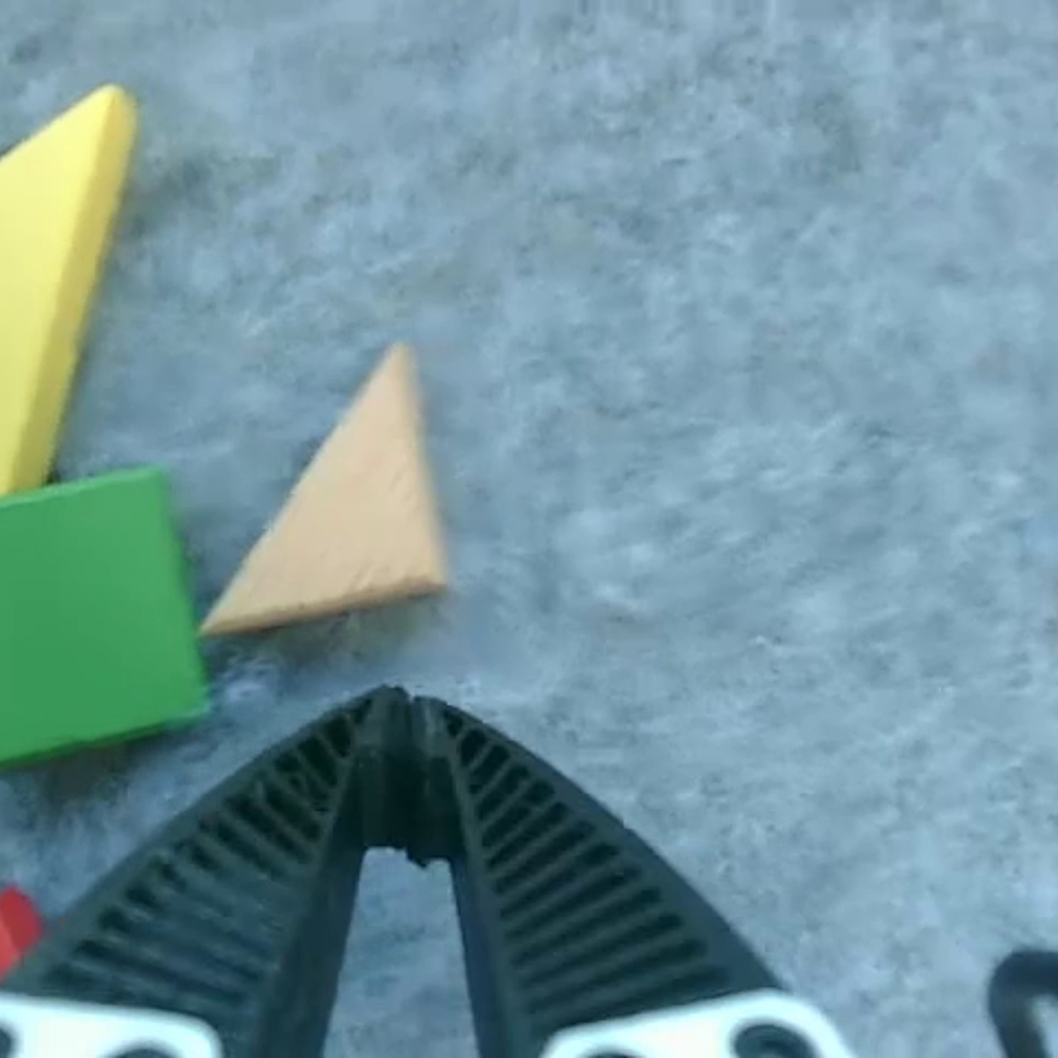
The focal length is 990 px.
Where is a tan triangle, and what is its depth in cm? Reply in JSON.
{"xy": [336, 519], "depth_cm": 13.5}
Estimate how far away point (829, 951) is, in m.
0.127
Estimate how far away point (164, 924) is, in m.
0.083
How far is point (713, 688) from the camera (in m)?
0.134
